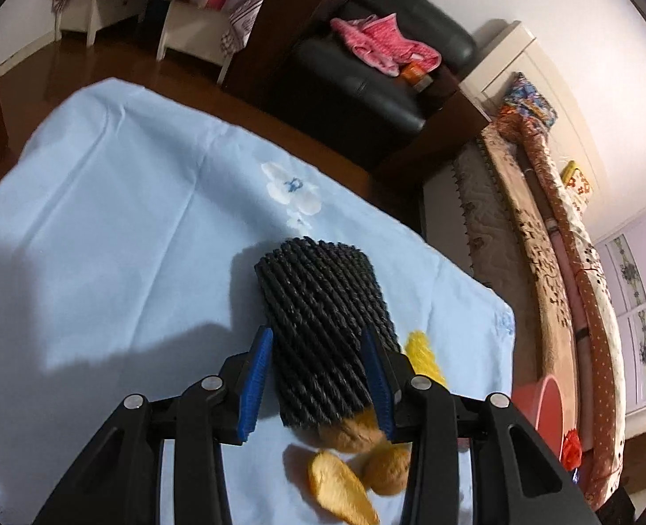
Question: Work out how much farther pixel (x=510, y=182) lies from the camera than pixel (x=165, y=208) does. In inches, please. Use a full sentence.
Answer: The difference in camera distance, pixel (x=510, y=182) minus pixel (x=165, y=208), is 21.9 inches.

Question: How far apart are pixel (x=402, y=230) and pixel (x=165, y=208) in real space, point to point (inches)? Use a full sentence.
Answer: As the crow flies, pixel (x=402, y=230) to pixel (x=165, y=208) is 7.3 inches.

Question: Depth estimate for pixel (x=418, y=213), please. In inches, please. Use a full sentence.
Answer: Seen from the camera, pixel (x=418, y=213) lies at a depth of 42.2 inches.

